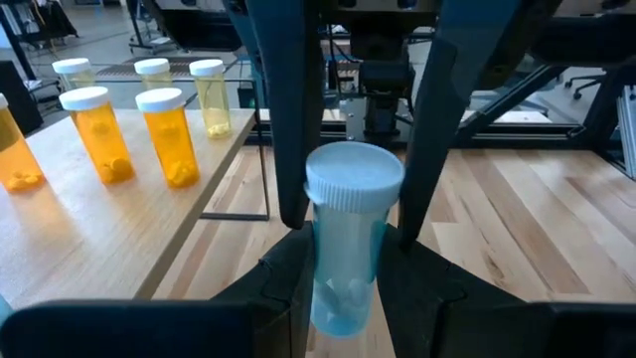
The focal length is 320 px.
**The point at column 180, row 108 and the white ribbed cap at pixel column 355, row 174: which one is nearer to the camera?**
The white ribbed cap at pixel column 355, row 174 is closer.

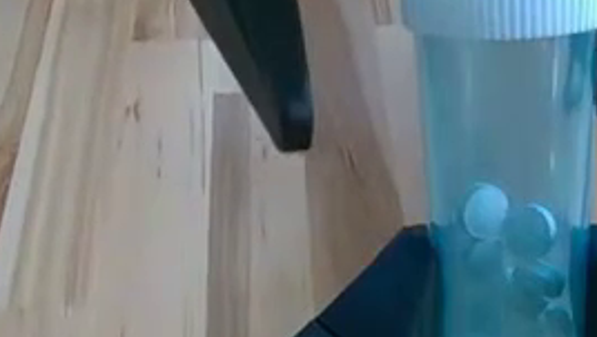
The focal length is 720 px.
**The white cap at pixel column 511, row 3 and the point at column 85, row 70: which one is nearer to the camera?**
The white cap at pixel column 511, row 3 is closer.

